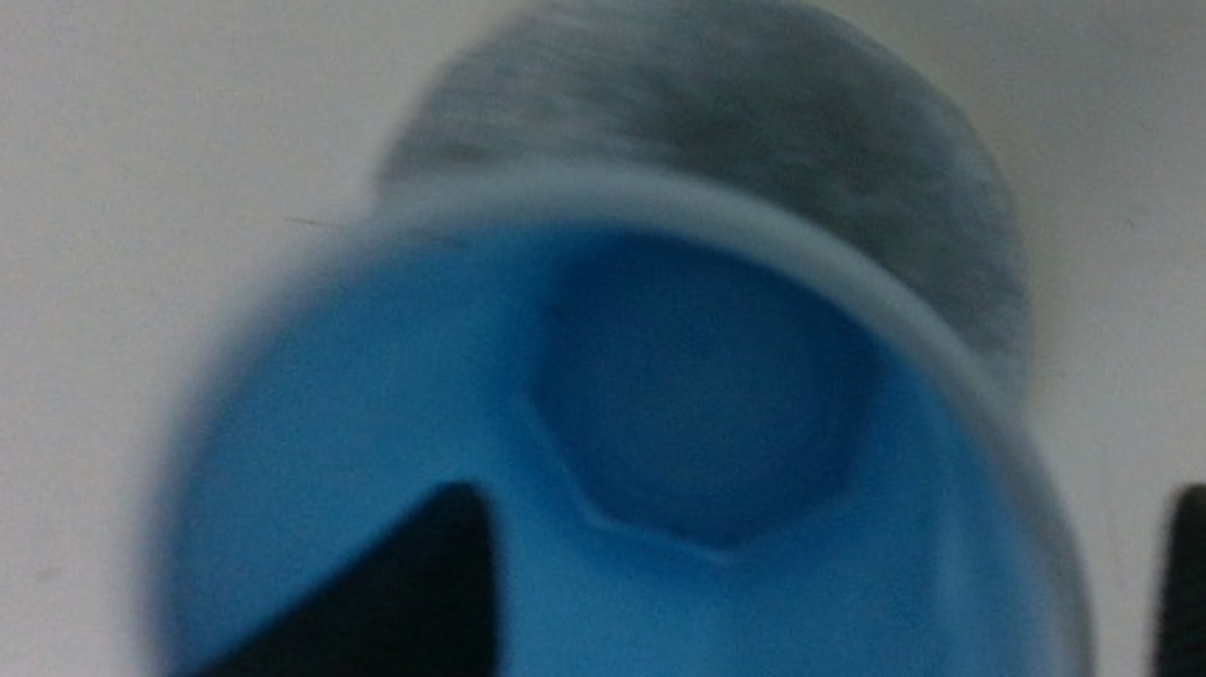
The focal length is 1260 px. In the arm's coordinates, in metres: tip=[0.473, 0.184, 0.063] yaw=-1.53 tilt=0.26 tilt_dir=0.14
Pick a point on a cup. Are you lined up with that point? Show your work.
Cup: at (698, 421)
Where the gripper would land: (806, 470)
Error right in the image ≈ -0.014 m
Error up in the image ≈ 0.007 m
Image right, in the arm's axes = (cos(yaw), sin(yaw)) = (cos(-1.53), sin(-1.53)) = (0.041, -0.999)
Image up, in the arm's axes = (-sin(yaw), cos(yaw)) = (0.999, 0.041)
Move = error right × image right + error up × image up = -0.014 × (0.041, -0.999) + 0.007 × (0.999, 0.041) = (0.006, 0.014) m
Target = tip + move = (0.473, 0.184) + (0.006, 0.014) = (0.479, 0.198) m
Distance to move = √(0.006² + 0.014²) = 0.015 m
Lined up (within 0.02 m)? 0.015 < 0.02, so yes
